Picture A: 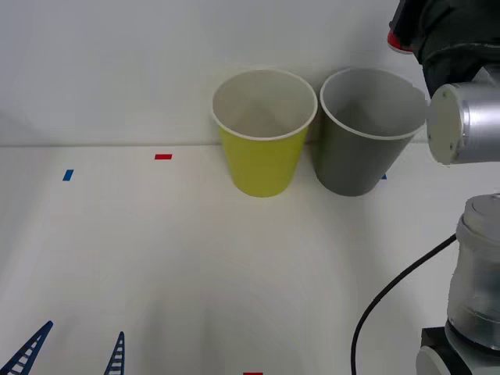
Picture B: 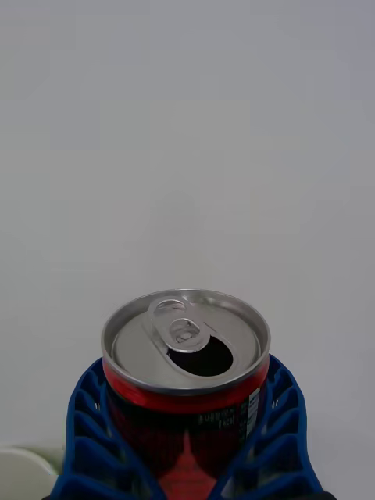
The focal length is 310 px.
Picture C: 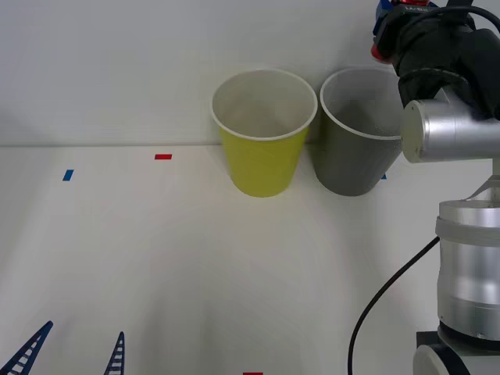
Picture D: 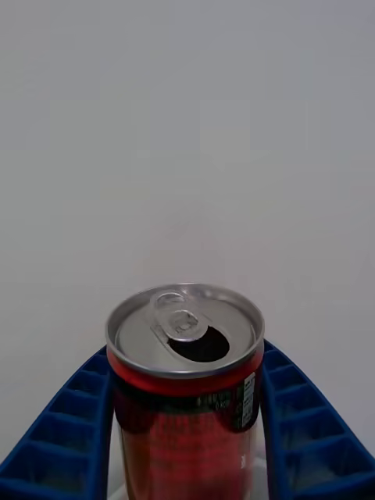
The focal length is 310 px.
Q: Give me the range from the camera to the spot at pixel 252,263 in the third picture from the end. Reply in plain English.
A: The spot at pixel 252,263 in the third picture from the end lies at roughly 25.7 cm from the camera.
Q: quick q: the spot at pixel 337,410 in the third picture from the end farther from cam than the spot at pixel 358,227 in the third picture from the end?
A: yes
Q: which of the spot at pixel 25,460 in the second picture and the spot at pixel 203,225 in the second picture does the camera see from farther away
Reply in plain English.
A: Checking the spot at pixel 25,460 in the second picture against the spot at pixel 203,225 in the second picture, the farther from the camera turns out to be the spot at pixel 25,460 in the second picture.
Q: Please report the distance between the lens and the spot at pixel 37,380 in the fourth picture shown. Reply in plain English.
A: The depth at the spot at pixel 37,380 in the fourth picture shown is 28.1 cm.
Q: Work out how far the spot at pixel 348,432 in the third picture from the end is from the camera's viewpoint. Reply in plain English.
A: The distance between the camera and the spot at pixel 348,432 in the third picture from the end comes out to 35.0 cm.
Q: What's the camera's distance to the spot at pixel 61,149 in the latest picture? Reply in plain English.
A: From where the picture was taken, the spot at pixel 61,149 in the latest picture is about 26.4 cm away.
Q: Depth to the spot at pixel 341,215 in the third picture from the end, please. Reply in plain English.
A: The range from the camera to the spot at pixel 341,215 in the third picture from the end is 24.9 cm.
